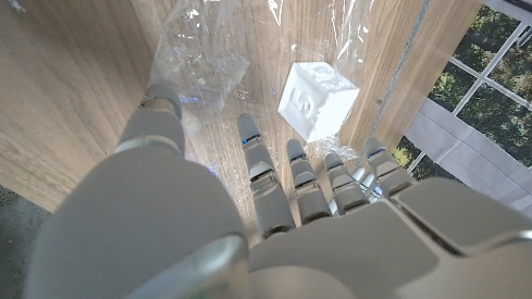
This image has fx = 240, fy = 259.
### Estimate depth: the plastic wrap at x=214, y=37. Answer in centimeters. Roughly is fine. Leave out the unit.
18

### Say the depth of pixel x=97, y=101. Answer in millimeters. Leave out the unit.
156

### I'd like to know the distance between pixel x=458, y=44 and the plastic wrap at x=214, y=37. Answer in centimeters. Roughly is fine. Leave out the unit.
61

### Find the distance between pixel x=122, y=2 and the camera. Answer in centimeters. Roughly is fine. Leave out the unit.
13

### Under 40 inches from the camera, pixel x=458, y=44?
yes

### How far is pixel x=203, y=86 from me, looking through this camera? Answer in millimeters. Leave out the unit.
195

